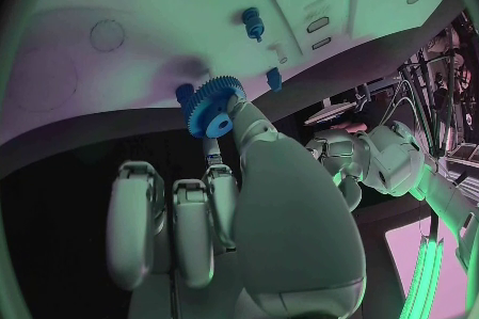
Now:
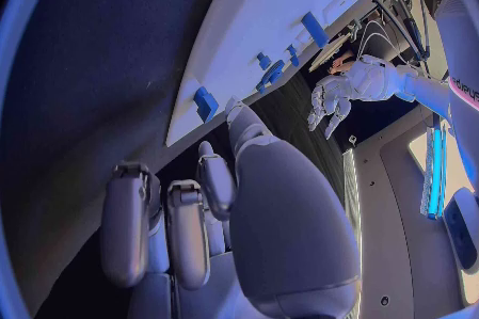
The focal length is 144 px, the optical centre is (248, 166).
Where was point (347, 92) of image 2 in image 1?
[365, 172]
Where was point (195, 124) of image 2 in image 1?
out of view
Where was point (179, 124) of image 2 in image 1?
out of view
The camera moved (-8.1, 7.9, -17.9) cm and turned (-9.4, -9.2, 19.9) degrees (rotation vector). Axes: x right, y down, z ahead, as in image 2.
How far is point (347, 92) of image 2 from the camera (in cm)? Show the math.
Match in image 1: (365, 172)
Lens distortion: too large to triangulate
Depth by eye ≈ 31.4 cm
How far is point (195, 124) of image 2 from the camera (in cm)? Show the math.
Match in image 1: out of view, so can't triangulate
Depth by eye ≈ 23.4 cm
